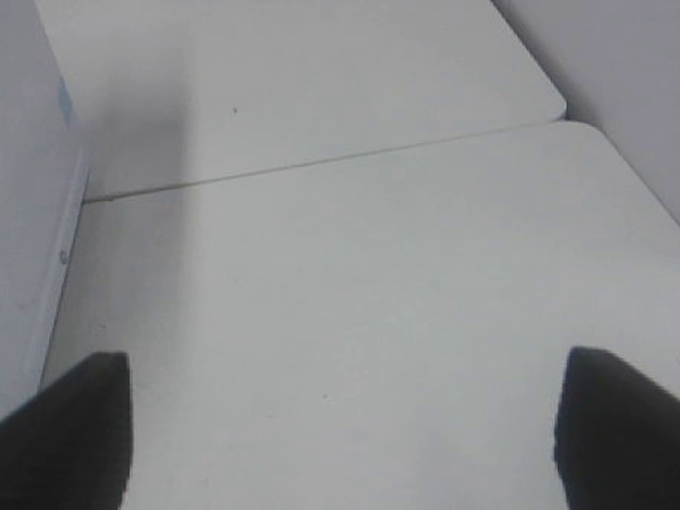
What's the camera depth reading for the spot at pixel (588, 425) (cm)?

roughly 11.0 cm

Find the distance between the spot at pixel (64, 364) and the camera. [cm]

roughly 45.3 cm

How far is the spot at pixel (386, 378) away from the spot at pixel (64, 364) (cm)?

roughly 19.3 cm

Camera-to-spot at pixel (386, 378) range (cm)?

roughly 42.8 cm

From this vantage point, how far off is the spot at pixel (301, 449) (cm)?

roughly 39.8 cm

